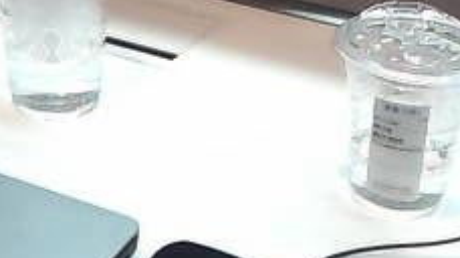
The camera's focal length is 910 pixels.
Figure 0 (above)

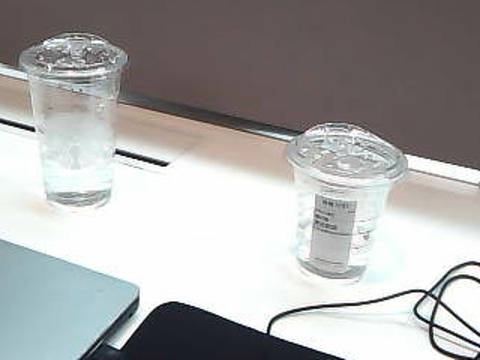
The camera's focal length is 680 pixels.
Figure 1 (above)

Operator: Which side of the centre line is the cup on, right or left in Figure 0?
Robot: Right
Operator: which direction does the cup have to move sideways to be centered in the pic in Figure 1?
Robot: Left
